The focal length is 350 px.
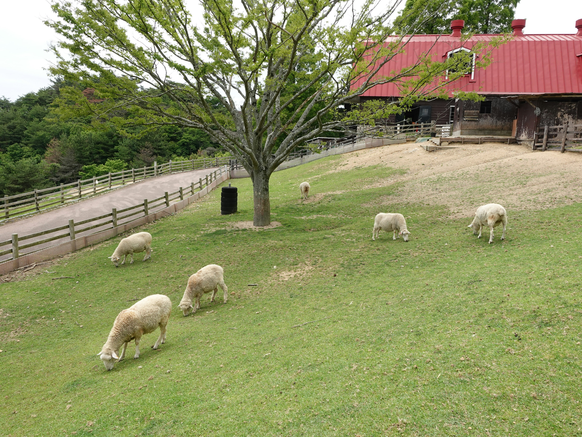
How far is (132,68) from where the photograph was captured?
1316cm

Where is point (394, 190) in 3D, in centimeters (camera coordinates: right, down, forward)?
(562, -150, 1900)

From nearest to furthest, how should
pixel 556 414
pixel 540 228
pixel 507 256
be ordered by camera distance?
pixel 556 414 < pixel 507 256 < pixel 540 228

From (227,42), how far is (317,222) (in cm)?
788

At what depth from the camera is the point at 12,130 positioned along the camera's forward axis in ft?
213

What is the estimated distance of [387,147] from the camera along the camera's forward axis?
3017 centimetres

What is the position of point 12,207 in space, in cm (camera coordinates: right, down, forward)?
(-1644, -62, 2077)

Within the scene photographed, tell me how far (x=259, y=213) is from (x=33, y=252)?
8388mm

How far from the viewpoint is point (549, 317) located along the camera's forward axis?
5496 millimetres

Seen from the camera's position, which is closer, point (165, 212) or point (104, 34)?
point (104, 34)

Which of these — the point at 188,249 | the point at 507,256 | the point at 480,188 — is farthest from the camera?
the point at 480,188

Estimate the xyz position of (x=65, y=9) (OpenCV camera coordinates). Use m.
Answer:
(-7.84, -7.27, 12.22)

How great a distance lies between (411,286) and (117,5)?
42.6 feet

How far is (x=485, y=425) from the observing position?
3732 mm

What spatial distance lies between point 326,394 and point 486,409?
6.17 ft

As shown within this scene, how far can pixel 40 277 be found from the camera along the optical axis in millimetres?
11109

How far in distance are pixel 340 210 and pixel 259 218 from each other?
430 cm

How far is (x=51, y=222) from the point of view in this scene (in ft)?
60.0

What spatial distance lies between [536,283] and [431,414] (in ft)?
14.3

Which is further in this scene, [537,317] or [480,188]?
[480,188]

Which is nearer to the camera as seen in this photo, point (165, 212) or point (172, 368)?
point (172, 368)

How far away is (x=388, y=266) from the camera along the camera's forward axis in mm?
9891

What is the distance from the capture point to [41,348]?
7.36m
